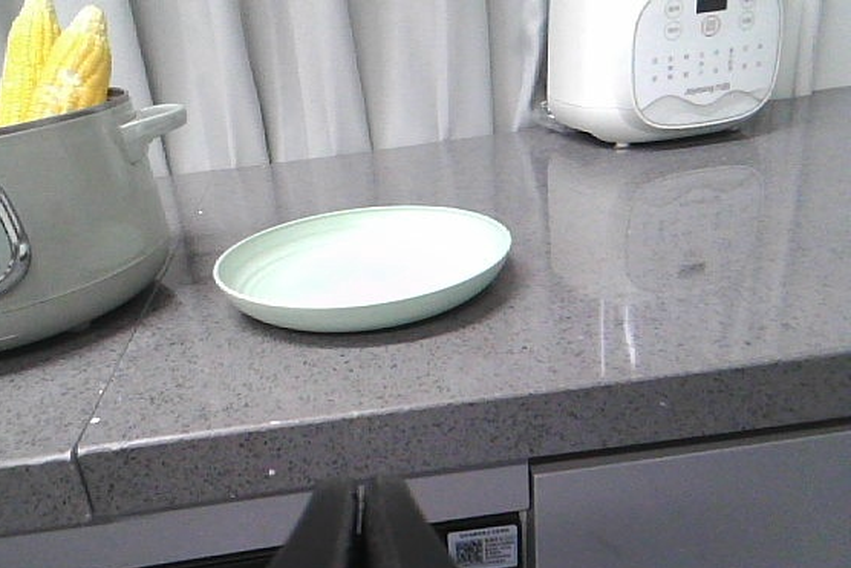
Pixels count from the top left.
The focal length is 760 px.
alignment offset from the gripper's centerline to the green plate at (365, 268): Right 0.3in, down 2.8in.
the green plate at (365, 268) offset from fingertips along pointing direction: 16.6in.
